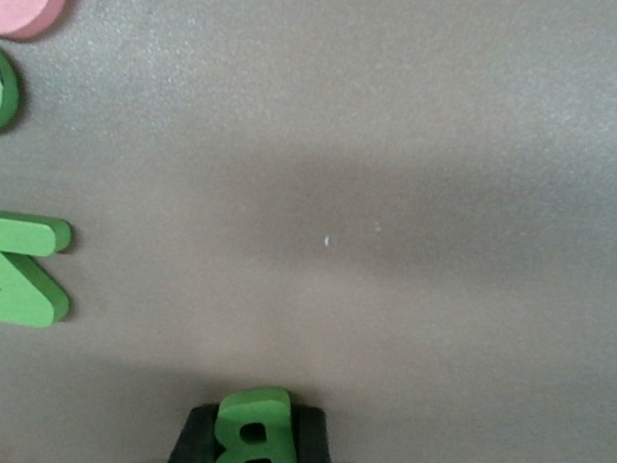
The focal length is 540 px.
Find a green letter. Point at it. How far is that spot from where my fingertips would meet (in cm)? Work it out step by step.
Where the fingertips would meet: at (256, 459), depth ≈ 16.4 cm
Green letter: at (17, 294), depth ≈ 14.7 cm
Ahead = object depth - fingertip depth = 14.7 - 16.4 = -1.7 cm
Right of the fingertips ≈ -6.5 cm
Down from the fingertips ≈ -5.2 cm
Straight-line distance = √(ahead² + right² + down²) = √((-1.7)² + (-6.5)² + (-5.2)²) = 8.5 cm
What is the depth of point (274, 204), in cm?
14.4
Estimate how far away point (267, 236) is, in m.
0.146
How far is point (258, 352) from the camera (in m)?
0.155
